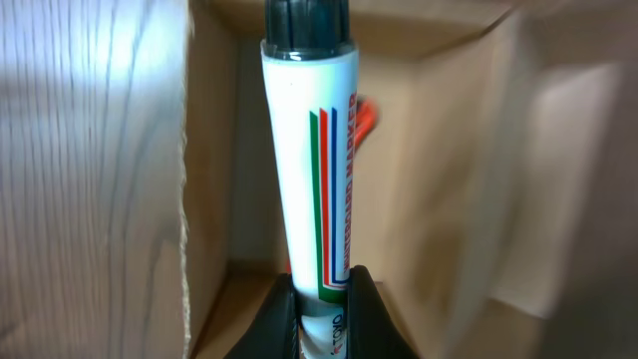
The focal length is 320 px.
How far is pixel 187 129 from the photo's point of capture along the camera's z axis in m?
0.142

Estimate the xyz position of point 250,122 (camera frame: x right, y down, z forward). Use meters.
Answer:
(-0.048, -0.041, 0.239)

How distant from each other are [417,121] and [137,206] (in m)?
0.222

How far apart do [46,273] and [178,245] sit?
0.110 m

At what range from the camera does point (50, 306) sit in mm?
266

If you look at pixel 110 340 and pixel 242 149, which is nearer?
pixel 242 149

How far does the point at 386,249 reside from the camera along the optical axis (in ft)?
0.879

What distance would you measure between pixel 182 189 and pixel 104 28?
0.158 m

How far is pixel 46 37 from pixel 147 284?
0.644 feet

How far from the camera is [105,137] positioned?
0.238 m

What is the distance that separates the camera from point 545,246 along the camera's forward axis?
0.911 feet

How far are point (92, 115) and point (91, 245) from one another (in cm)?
10.4

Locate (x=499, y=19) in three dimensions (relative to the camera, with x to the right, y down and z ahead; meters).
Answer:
(0.079, -0.068, 0.138)

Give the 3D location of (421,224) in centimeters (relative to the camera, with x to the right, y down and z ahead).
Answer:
(7.1, 3.2, 21.7)

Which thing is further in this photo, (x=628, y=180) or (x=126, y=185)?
(x=628, y=180)

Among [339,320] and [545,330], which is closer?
[339,320]

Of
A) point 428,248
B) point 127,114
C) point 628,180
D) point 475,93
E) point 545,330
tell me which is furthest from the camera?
point 545,330

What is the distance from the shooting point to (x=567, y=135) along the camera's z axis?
0.256m

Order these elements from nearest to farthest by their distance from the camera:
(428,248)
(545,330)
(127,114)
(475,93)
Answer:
(475,93) < (428,248) < (127,114) < (545,330)

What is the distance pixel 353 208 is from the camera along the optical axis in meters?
0.259

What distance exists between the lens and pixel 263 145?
0.801 ft

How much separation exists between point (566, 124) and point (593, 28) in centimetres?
7.1

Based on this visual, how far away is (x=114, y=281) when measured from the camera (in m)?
0.264
